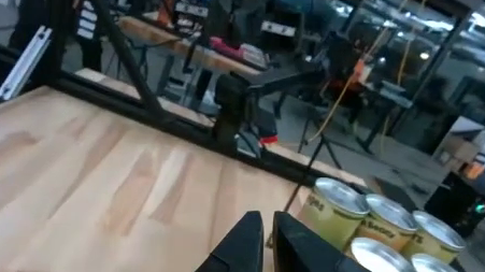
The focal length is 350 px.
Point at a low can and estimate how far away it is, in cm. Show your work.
Position in the image: (438, 241)
Endpoints: (414, 234), (462, 249)
Span in pixels = sqrt((462 - 414)^2 + (249 - 234)^2) = 50 px
True span: about 6.1 cm
Depth = focal length * true span / span in pixels = 350 * 6.1 / 50 = 42.7 cm
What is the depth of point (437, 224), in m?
0.45
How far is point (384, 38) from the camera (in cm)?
440.2
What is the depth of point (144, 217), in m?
0.46
